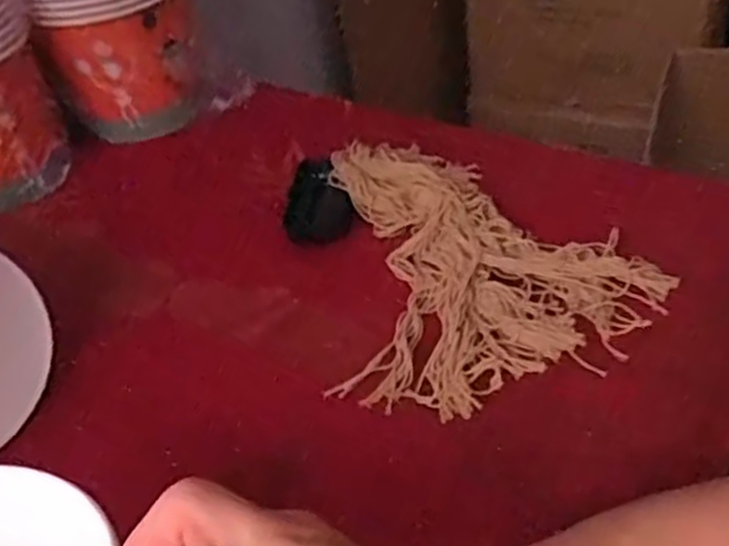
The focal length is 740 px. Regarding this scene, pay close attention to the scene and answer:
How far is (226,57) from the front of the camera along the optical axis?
2.826 ft

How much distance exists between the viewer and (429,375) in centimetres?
50.3

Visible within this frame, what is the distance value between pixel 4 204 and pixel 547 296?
54.8 cm

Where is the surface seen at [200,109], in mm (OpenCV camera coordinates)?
(-174, -175, 867)

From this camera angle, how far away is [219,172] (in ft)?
2.937

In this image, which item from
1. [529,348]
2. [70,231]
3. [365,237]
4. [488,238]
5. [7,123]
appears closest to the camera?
[529,348]

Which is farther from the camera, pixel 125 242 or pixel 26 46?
pixel 125 242

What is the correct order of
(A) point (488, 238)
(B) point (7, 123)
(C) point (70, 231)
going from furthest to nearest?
(C) point (70, 231) → (B) point (7, 123) → (A) point (488, 238)

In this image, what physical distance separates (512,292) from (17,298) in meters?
0.341

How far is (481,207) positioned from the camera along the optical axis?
0.624 metres

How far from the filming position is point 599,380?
0.501 metres

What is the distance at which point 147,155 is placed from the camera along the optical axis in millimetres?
864

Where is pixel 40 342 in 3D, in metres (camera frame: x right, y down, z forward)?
(-0.218, 0.050, 0.533)

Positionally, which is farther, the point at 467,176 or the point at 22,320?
the point at 467,176

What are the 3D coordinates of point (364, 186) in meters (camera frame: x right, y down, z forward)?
(0.004, -0.073, 0.665)

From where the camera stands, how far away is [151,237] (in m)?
0.884

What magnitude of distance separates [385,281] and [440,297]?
5.5cm

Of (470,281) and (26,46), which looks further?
(26,46)

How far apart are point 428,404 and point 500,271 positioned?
0.445 ft

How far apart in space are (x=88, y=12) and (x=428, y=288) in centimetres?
43.5

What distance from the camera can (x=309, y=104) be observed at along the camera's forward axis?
0.894m

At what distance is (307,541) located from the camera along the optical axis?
0.867ft

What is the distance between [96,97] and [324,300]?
376 mm
